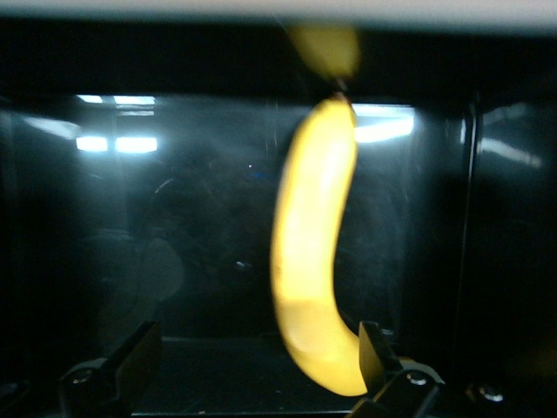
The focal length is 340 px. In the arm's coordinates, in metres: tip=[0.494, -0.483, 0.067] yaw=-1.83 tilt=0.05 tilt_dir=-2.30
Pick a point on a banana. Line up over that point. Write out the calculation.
Banana: pixel (316, 180)
Spot straight below the gripper: (261, 295)
Gap right in the picture ≈ 0.030 m
Gap up in the picture ≈ 0.076 m
Picture right, in the arm's axes = (cos(yaw), sin(yaw)) = (cos(-1.83), sin(-1.83)) = (-0.256, -0.967)
Picture up, in the arm's axes = (-sin(yaw), cos(yaw)) = (0.967, -0.256)
Move = gap right * picture right + gap up * picture up = 0.030 * (-0.256, -0.967) + 0.076 * (0.967, -0.256) = (0.066, -0.048) m
Goal = tip + move = (0.494, -0.483) + (0.066, -0.048) = (0.560, -0.531) m
Length of the move = sqrt(0.066^2 + (-0.048)^2) = 0.082 m
Already lined up (within 0.02 m)? 0.082 >= 0.02, so no
